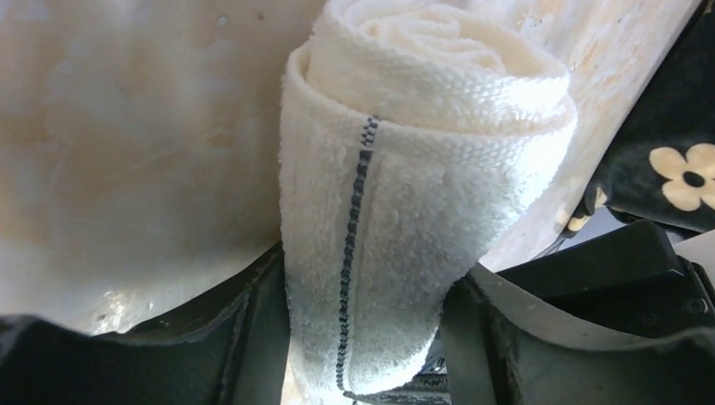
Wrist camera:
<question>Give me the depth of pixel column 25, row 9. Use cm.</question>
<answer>I'd estimate 6.5 centimeters.</answer>
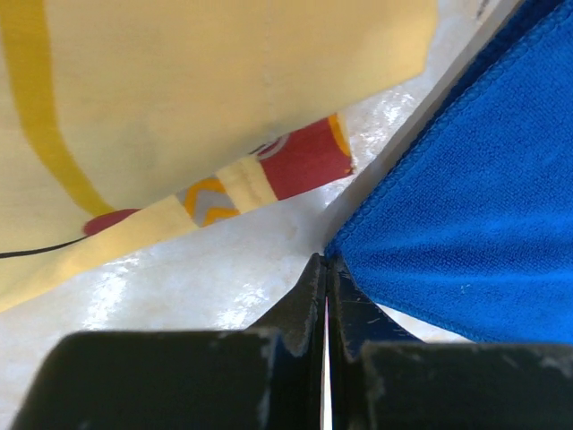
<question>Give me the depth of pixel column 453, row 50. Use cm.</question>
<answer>I'd estimate 11.4 centimeters.</answer>
